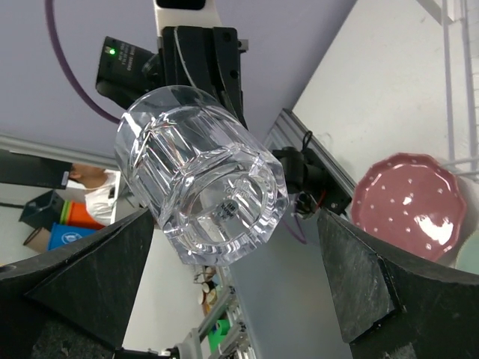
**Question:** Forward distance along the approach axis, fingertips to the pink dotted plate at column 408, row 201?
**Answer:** 20.5 centimeters.

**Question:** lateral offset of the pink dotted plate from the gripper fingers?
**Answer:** 27.8 centimeters to the right.

